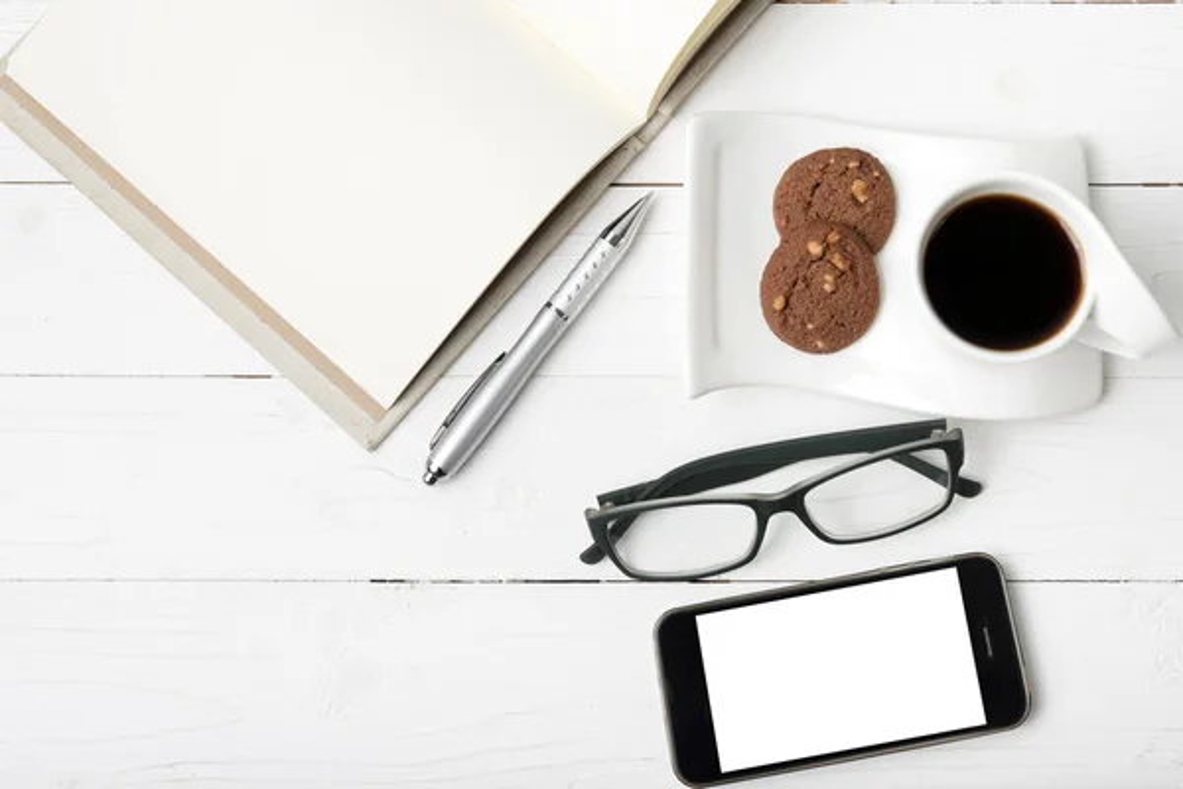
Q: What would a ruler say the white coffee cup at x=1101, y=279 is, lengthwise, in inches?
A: 3.3 in end to end.
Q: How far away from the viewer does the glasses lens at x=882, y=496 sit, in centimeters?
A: Looks like 55.8 cm.
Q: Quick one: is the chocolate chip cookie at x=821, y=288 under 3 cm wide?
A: Nope.
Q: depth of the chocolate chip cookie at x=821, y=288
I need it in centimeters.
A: Approximately 52.0 cm.
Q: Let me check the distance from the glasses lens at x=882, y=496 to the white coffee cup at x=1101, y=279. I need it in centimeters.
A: It comes to 11.6 cm.
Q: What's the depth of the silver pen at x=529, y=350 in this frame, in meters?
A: Around 0.549 m.
